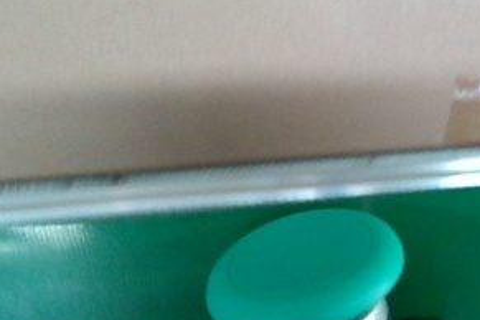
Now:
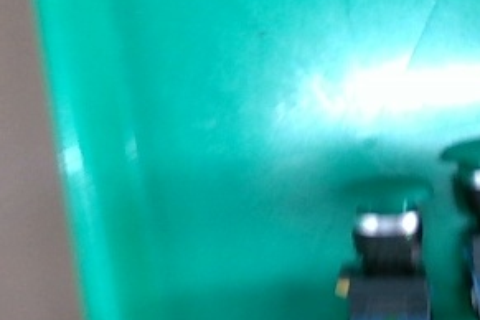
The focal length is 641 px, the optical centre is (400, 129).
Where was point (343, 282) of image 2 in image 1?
out of view
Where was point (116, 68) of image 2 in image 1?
out of view
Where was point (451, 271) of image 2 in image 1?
out of view
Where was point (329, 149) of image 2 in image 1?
out of view
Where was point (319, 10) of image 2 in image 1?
out of view
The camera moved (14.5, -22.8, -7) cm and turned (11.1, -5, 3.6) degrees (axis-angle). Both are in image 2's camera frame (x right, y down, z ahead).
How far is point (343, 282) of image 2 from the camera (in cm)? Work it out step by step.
In image 1: out of view, so can't triangulate
Depth by eye ≈ 26.2 cm
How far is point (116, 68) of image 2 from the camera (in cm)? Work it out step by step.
In image 1: out of view, so can't triangulate
Depth by eye ≈ 28.5 cm
